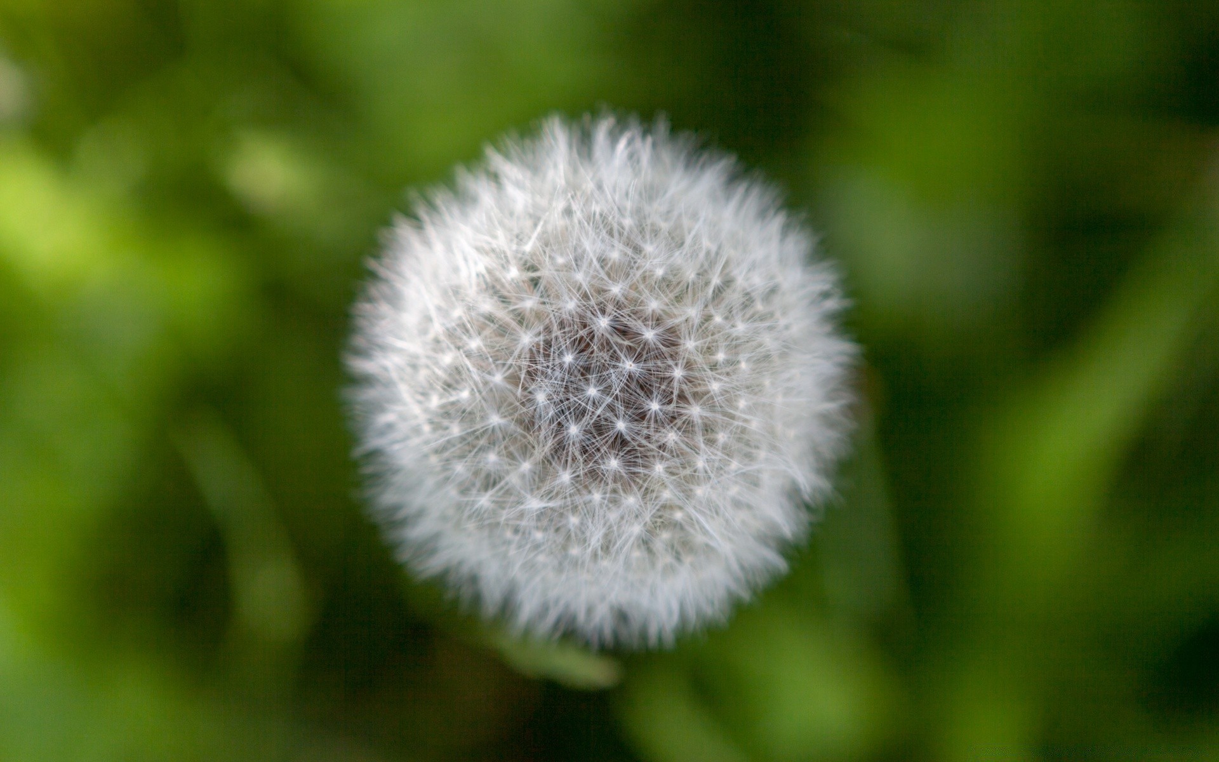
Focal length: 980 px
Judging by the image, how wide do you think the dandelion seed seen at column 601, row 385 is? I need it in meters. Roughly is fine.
0.04
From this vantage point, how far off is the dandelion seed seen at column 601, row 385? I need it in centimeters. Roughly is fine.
8
